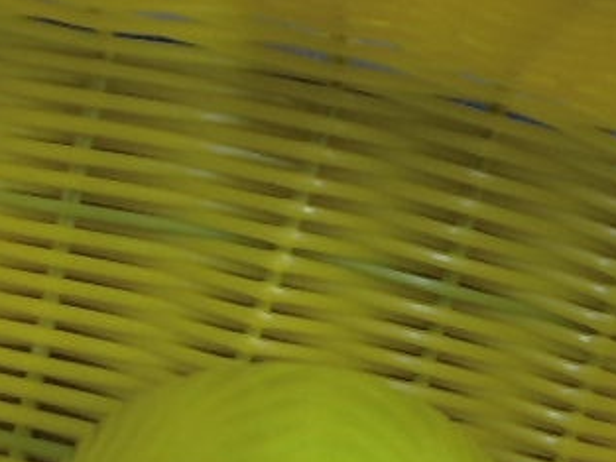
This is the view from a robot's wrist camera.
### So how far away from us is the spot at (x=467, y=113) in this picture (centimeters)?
16.4

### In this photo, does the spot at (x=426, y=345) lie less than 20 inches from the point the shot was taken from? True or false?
true

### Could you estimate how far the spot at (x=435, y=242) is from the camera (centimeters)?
17.1

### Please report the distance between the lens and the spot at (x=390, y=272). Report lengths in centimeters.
17.2

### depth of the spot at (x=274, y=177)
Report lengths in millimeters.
171

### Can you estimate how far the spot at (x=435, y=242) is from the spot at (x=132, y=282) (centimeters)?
5.8

